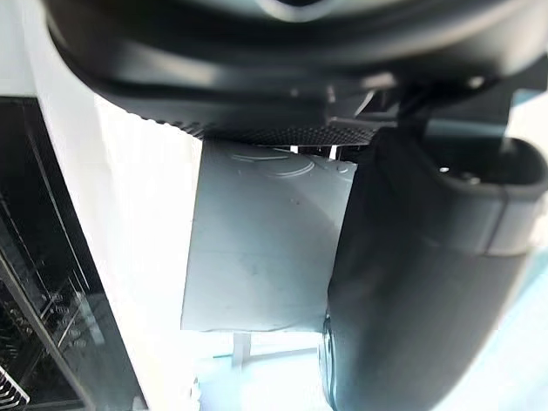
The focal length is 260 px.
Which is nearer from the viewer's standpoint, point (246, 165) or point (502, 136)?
point (502, 136)

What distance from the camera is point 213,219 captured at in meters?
0.080

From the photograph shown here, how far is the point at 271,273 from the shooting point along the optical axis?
3.18 inches

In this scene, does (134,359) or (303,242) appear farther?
(134,359)

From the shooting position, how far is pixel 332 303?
0.070 m

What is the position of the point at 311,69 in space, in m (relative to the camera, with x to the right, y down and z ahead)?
(0.007, -0.023, 0.045)

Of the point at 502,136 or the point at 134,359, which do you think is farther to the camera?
the point at 134,359

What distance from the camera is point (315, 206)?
82 mm

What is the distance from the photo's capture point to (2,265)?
1.029ft

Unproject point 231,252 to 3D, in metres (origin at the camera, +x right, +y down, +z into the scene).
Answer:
(-0.013, 0.015, 0.080)

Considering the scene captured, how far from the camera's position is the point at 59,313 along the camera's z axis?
1.199ft

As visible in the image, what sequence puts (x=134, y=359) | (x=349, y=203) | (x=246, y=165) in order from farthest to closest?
1. (x=134, y=359)
2. (x=246, y=165)
3. (x=349, y=203)

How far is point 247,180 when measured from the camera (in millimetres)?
83

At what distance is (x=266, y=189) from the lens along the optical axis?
83 mm

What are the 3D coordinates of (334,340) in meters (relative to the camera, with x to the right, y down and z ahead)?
(0.016, 0.037, 0.068)

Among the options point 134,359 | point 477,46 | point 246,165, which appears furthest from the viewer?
point 134,359

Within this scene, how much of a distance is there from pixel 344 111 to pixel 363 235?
27 millimetres

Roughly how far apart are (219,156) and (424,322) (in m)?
0.070

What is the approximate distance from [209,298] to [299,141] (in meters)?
0.056

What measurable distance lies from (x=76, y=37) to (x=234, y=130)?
36 mm

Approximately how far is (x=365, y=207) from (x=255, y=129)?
3.6 cm

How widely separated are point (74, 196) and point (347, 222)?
26.3cm

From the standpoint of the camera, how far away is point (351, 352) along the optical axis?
60 millimetres
